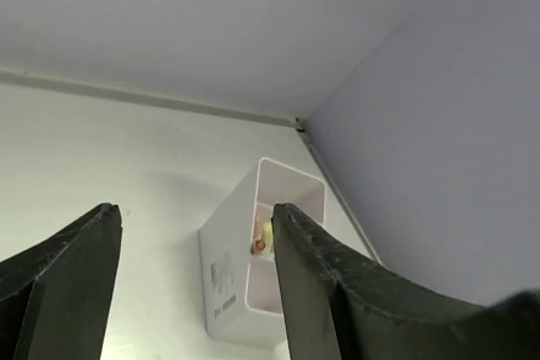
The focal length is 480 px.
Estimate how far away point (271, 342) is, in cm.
52.6
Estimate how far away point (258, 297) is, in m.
0.524
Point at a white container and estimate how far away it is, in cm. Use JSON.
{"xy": [243, 311], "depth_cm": 45.8}
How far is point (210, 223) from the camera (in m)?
0.566
